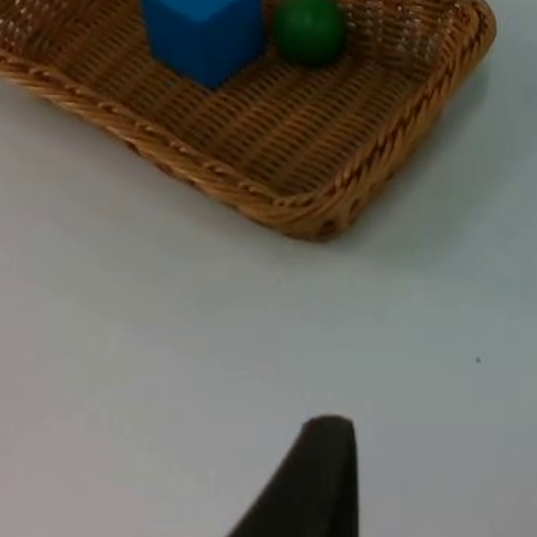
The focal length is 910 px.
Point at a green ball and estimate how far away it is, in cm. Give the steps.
Pixel: (310, 18)
Edge pixels: (274, 27), (345, 27)
Span in the image = 345 - 274 = 71 px
Real span ~ 4.3 cm
Distance = focal length * real span / span in the image = 910 * 4.3 / 71 = 55.1 cm
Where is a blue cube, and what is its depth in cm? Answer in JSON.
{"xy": [199, 6], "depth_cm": 52.3}
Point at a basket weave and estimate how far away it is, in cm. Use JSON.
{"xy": [294, 145], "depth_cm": 52.8}
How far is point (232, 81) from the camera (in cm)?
56.4
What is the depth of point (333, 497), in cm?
9.0
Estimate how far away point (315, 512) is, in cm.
8.7
